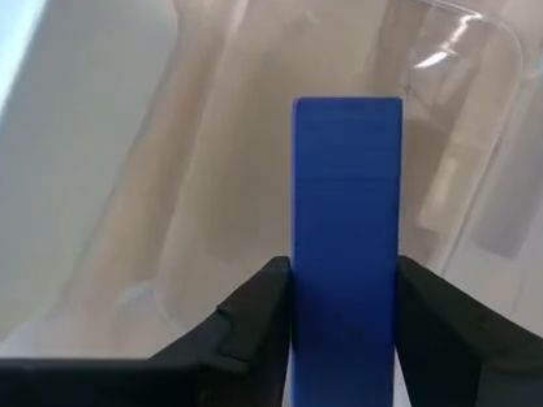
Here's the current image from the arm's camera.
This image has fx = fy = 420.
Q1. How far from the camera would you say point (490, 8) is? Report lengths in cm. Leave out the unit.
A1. 15.9

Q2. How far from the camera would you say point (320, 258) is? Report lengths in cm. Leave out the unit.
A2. 9.1

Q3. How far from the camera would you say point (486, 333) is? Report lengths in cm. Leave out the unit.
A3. 6.5

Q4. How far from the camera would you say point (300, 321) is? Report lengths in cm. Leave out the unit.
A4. 9.2

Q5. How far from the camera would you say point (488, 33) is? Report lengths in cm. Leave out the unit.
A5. 16.0

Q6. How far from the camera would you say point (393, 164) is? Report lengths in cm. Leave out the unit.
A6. 8.7

